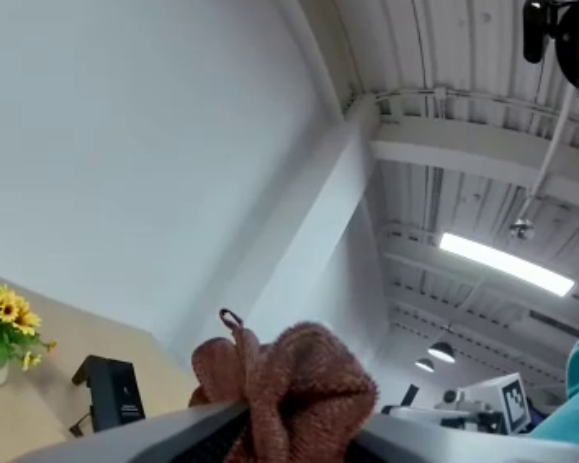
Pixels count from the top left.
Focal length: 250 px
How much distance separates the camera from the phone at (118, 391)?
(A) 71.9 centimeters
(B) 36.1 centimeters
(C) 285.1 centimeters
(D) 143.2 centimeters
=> B
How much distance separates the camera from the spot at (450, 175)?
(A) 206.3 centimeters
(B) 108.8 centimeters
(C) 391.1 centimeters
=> A
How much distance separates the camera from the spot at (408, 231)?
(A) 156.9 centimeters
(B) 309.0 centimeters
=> B
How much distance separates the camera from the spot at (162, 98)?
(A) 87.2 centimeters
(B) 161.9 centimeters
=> A
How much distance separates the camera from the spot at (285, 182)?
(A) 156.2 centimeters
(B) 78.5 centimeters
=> A
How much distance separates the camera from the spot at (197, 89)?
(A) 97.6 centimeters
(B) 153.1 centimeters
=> A
